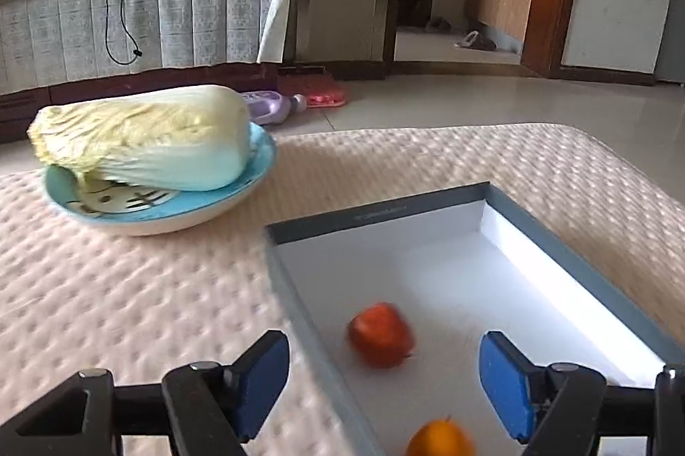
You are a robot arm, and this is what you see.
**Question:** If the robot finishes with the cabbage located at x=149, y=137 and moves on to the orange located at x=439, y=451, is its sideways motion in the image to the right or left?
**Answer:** right

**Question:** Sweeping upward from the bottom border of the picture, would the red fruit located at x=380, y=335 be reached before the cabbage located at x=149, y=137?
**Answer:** yes

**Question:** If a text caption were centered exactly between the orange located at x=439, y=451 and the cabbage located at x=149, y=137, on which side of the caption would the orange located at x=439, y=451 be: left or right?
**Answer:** right

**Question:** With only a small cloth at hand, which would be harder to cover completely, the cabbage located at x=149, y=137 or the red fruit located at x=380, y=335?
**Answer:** the cabbage

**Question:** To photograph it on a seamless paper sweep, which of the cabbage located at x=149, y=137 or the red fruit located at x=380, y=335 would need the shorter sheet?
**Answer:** the red fruit

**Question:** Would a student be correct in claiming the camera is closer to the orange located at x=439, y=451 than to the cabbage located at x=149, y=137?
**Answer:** yes

